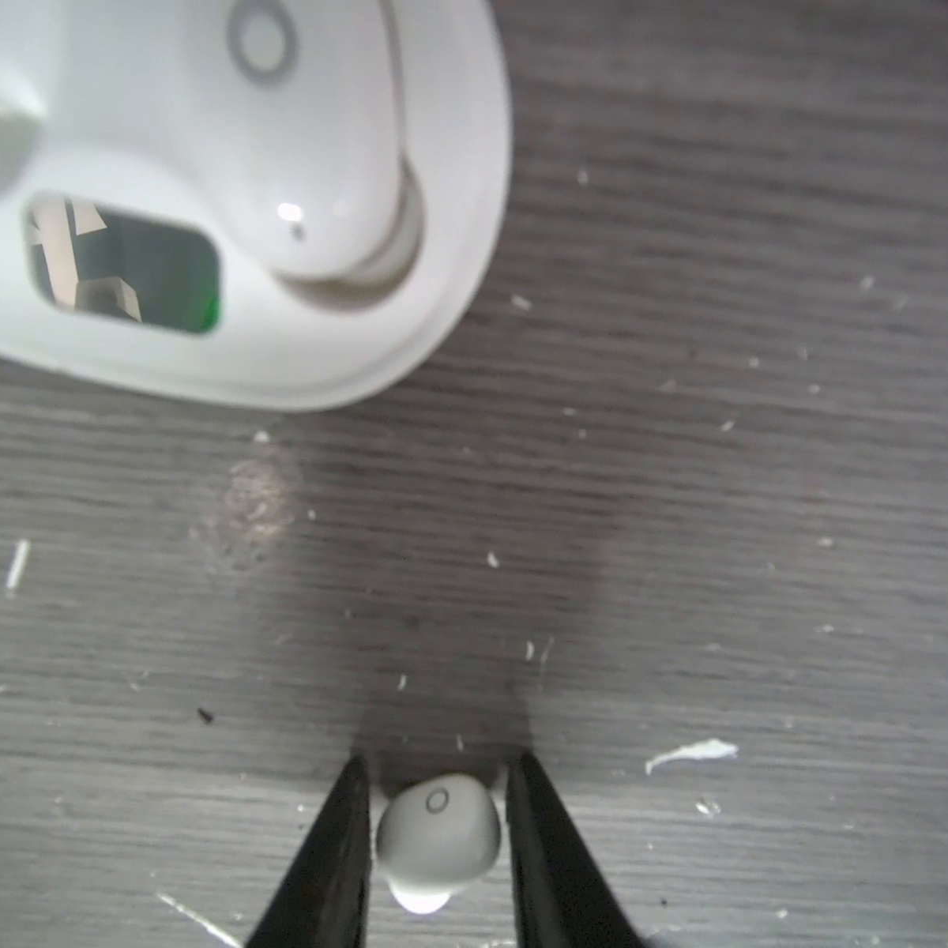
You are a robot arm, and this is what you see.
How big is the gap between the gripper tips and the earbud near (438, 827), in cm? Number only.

0.6

